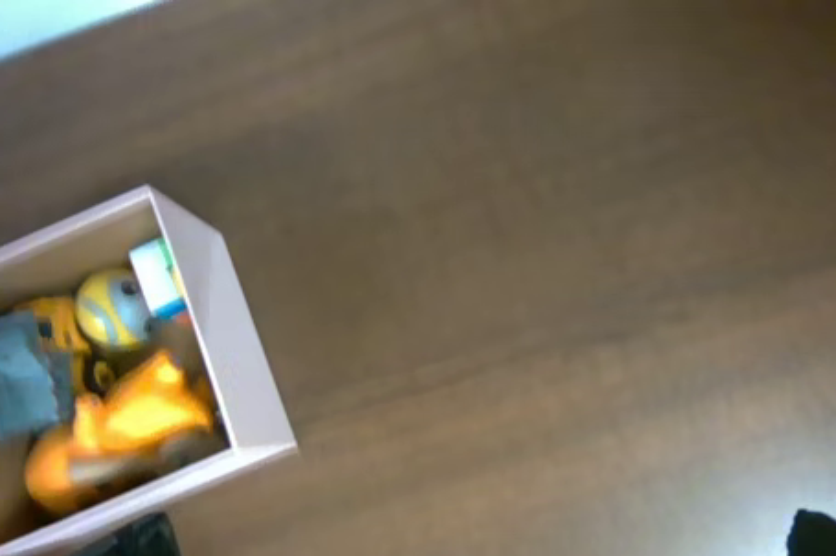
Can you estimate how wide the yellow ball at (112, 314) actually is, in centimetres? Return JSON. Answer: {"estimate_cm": 4.9}
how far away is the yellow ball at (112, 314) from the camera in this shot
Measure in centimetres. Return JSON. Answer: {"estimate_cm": 43.0}
